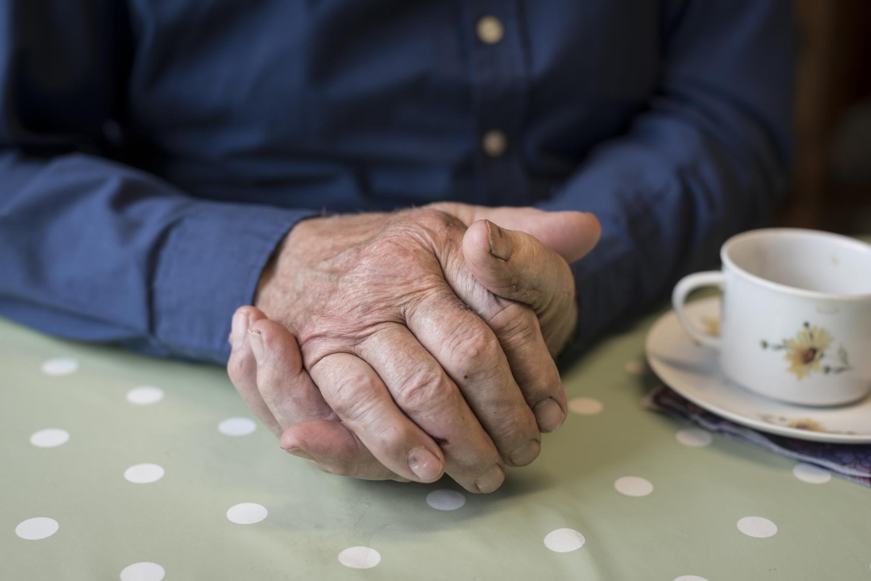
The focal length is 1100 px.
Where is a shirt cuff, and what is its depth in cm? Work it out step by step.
Location: (212, 272)
Opposite edges: (167, 349), (254, 204)
Apparent size = sqrt((254 - 167)^2 + (349 - 204)^2) = 169 px
Physical size: about 7.0 cm
Depth = focal length * physical size / apparent size = 1100 * 7.0 / 169 = 45.6 cm
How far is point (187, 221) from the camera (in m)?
0.47
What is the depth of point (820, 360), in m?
0.42
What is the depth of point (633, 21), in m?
0.60
